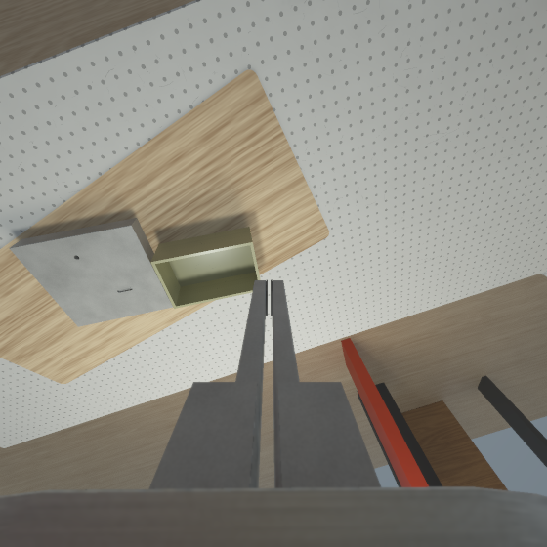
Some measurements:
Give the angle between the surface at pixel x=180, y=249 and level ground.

90 degrees

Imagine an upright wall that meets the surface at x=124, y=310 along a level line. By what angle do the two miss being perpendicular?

0 degrees

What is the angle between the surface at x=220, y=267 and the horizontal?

0 degrees

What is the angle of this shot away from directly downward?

36 degrees

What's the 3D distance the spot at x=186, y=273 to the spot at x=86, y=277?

138 millimetres

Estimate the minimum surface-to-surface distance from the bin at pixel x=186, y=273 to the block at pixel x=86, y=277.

12 millimetres

